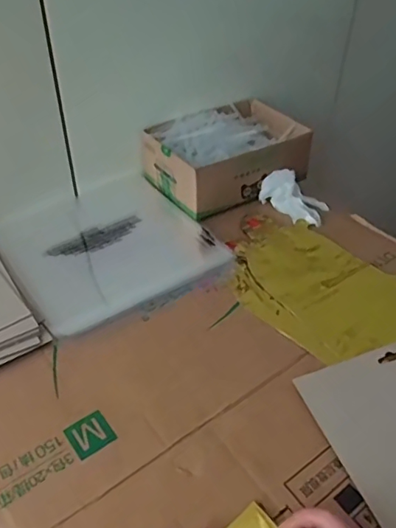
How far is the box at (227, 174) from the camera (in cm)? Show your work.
Edge pixels: (150, 182), (306, 126)
Real size ≈ 21.5 cm
Size in pixels = √((306 − 150)² + (182 − 126)²) = 166 px
Focal length ≈ 520 px
Distance from the camera = focal length × real size ÷ size in pixels = 520 × 21.5 ÷ 166 = 67.3 cm
